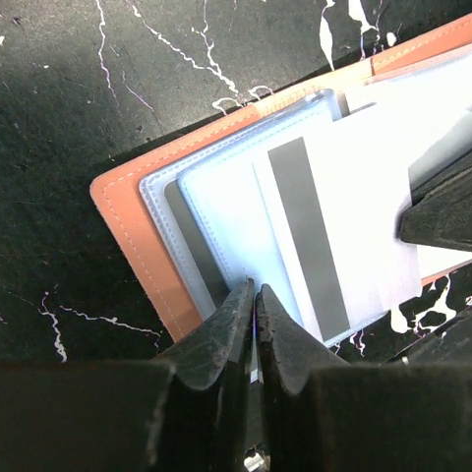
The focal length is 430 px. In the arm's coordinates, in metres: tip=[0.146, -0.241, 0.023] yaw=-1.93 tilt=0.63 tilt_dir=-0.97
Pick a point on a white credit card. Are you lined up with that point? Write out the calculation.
White credit card: at (360, 197)
Going straight down, the gripper lands at: (237, 274)
Offset right in the image ≈ 0.042 m
Offset up in the image ≈ 0.031 m
Image right, in the arm's axes = (cos(yaw), sin(yaw)) = (cos(-1.93), sin(-1.93)) = (-0.352, -0.936)
Image up, in the arm's axes = (-sin(yaw), cos(yaw)) = (0.936, -0.352)
Move = offset right * image right + offset up * image up = 0.042 * (-0.352, -0.936) + 0.031 * (0.936, -0.352) = (0.014, -0.050) m
Target = tip + move = (0.146, -0.241) + (0.014, -0.050) = (0.160, -0.291) m
Length of the move = sqrt(0.014^2 + (-0.050)^2) = 0.052 m
Lined up (within 0.02 m)? 0.052 >= 0.02, so no
